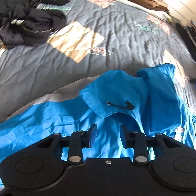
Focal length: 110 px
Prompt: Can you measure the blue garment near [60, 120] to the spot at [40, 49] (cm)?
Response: 26.5 cm

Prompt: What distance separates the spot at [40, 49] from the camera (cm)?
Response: 33.3 cm

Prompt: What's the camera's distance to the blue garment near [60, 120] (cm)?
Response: 23.7 cm

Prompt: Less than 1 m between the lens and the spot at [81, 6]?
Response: yes

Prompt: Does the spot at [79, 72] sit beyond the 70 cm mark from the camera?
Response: no

